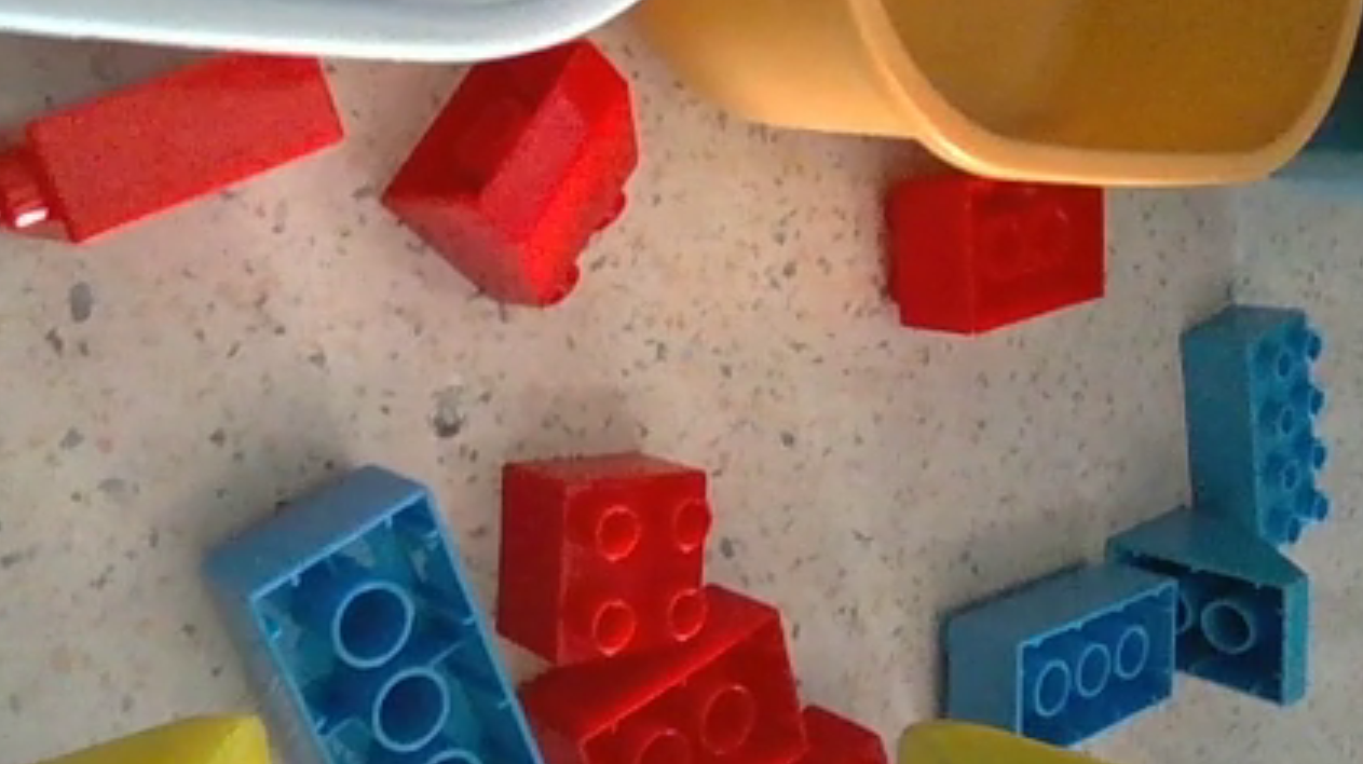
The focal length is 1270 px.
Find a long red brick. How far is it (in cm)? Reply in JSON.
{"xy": [150, 144], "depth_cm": 15.3}
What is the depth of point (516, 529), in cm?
22.0
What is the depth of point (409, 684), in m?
0.197
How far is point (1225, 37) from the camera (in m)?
0.252
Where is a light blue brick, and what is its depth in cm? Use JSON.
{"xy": [386, 681], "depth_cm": 18.8}
